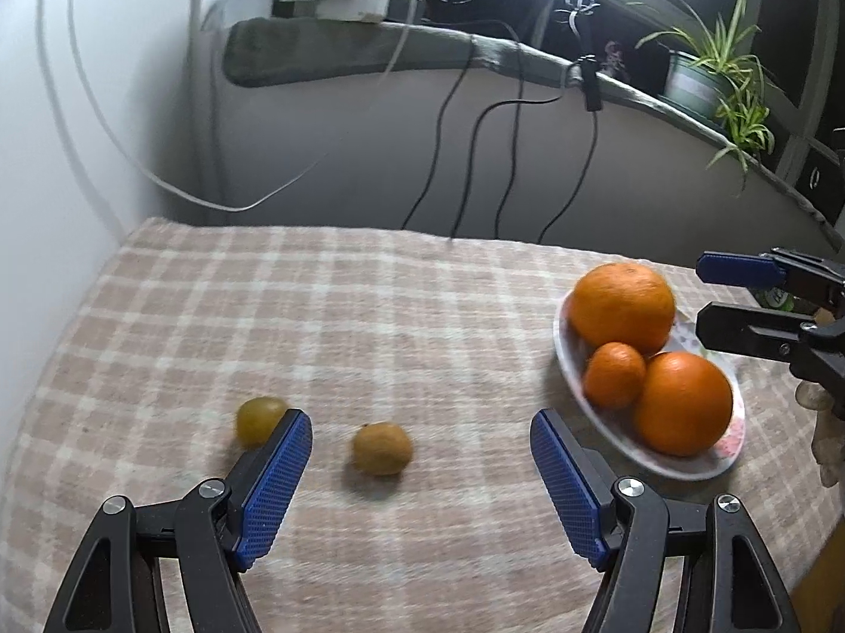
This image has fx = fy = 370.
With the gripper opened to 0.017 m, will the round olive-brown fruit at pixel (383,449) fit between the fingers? No.
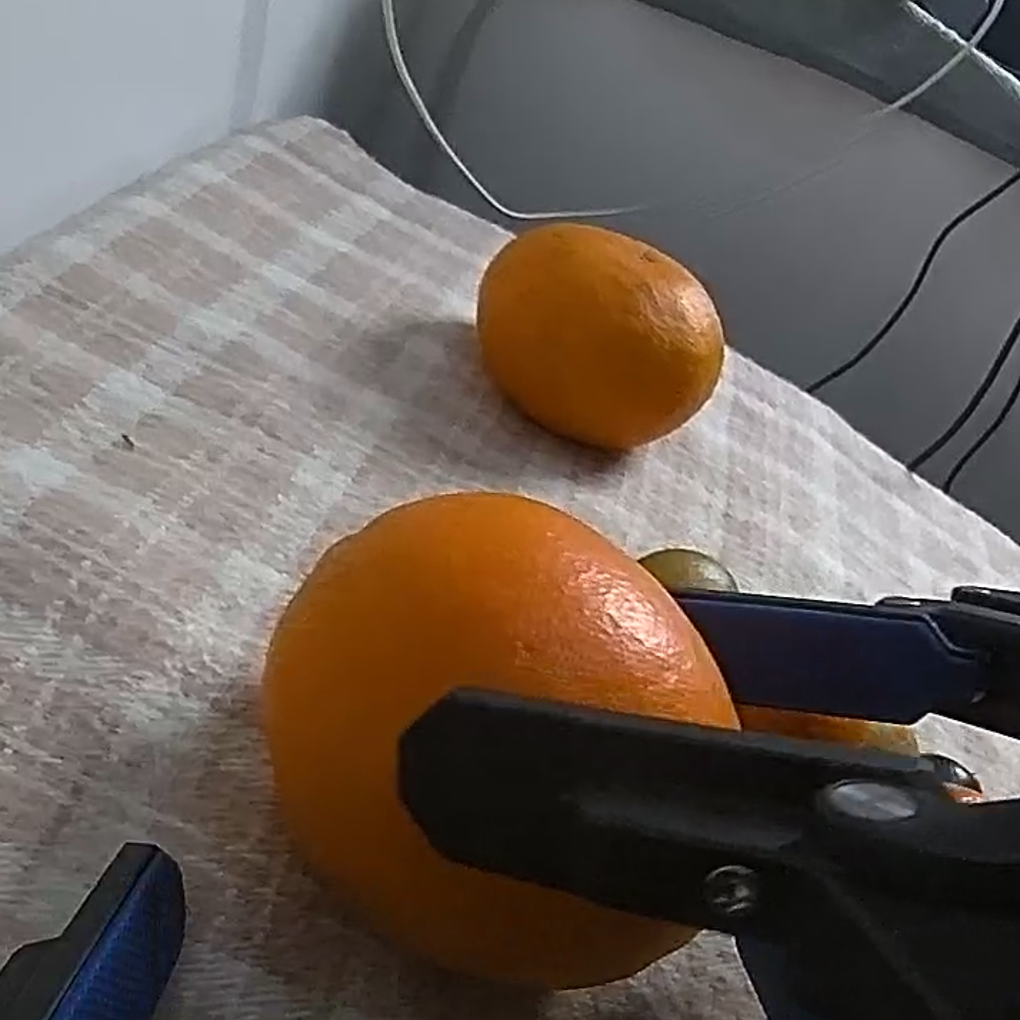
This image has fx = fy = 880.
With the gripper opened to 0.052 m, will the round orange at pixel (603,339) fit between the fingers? No.
